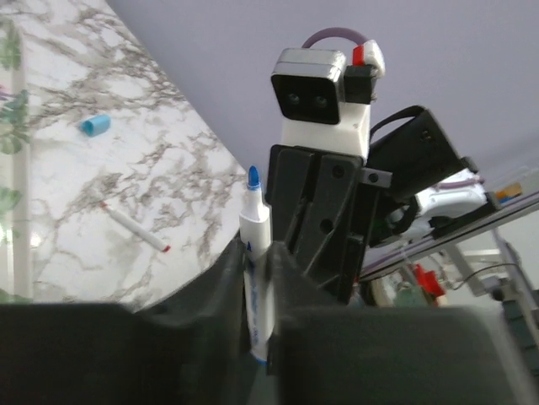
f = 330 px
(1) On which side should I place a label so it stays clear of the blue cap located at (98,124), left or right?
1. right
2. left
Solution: 1
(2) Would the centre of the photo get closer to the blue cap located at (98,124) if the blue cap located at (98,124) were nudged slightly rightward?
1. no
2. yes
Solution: 2
